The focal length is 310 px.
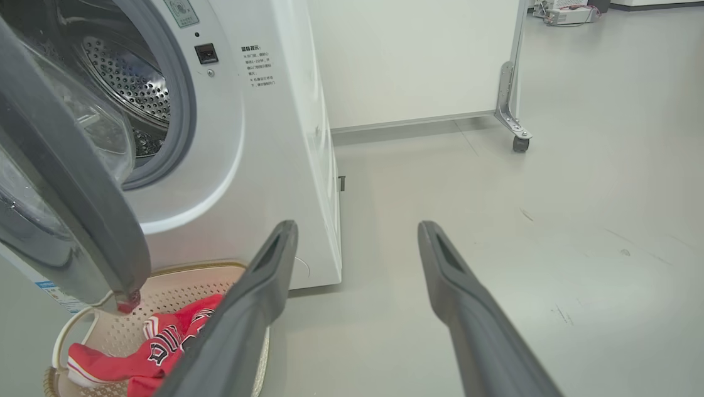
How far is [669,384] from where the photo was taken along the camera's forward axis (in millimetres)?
405

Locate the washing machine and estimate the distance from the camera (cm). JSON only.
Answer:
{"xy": [270, 133], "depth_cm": 38.2}

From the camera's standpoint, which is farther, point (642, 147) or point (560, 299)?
point (642, 147)

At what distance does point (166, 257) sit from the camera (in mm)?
497

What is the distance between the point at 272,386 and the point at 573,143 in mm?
1001

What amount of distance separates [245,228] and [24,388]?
514 millimetres

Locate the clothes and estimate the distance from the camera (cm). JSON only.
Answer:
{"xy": [151, 353], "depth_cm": 37.8}

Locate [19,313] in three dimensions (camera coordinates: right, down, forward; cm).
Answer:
(-75.0, 26.0, 64.0)

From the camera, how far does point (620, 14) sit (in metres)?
2.11

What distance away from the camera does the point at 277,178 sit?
1.389 ft

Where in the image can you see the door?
(37, 163)

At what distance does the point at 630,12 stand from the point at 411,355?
2.97 metres

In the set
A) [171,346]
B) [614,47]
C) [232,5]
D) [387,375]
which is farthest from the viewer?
[614,47]

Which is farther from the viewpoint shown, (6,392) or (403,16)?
(403,16)

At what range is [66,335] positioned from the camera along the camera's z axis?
0.40 metres

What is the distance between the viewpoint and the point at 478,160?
3.002 ft

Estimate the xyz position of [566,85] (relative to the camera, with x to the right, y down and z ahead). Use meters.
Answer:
(0.862, -0.453, 1.253)

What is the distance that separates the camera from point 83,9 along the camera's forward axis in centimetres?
57.4

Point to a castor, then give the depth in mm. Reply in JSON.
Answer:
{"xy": [521, 144], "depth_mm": 902}

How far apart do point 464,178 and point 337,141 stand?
1.508 ft

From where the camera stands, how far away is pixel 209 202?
0.44 metres
